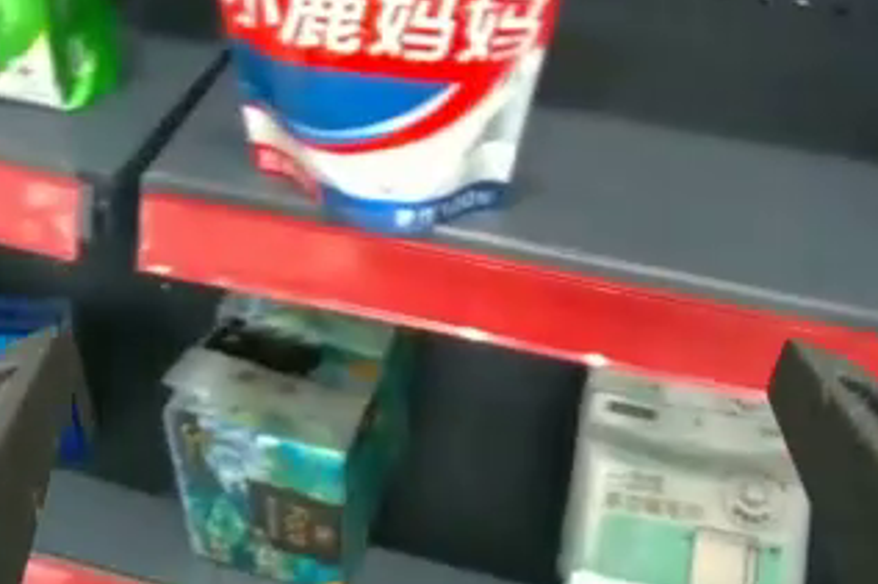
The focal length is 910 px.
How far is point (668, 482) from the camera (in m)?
0.710
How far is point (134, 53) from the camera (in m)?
0.530
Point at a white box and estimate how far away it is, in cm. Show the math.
Position in the image: (679, 546)
Opposite edges: (562, 531), (803, 568)
Size in the image = sqrt((803 - 562)^2 + (568 - 531)^2) = 244 px
Physical size ≈ 18.1 cm
Distance = focal length * physical size / size in the image = 910 * 18.1 / 244 = 67.5 cm
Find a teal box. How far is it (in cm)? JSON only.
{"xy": [278, 435], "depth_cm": 61.3}
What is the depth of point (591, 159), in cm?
47.9
